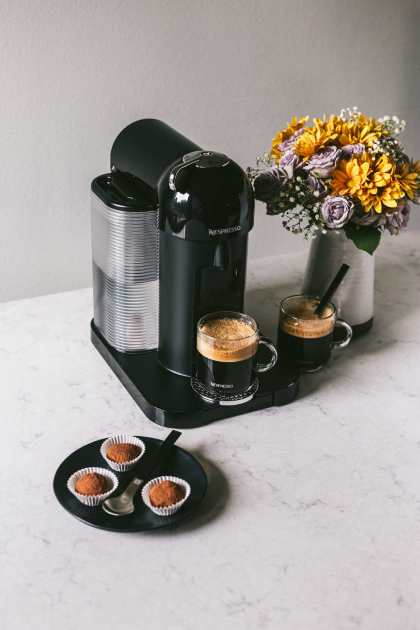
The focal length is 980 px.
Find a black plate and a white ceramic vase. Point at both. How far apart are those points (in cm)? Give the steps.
Black plate: at (141, 510), depth ~ 117.1 cm
White ceramic vase: at (352, 282), depth ~ 151.5 cm
Difference in the image plane ~ 41.6 cm
Depth difference = 151.5 - 117.1 = 34.4 cm
Straight-line distance = sqrt(difference in the image plane**2 + depth difference**2) = sqrt(41.6**2 + 34.4**2) = 54.0 cm
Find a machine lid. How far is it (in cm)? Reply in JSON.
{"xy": [205, 199], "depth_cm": 125.0}
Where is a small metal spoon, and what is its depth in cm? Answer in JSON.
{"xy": [134, 486], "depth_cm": 119.1}
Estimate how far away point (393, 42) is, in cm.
182.3
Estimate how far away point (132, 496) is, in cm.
117.6
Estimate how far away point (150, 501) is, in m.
1.170
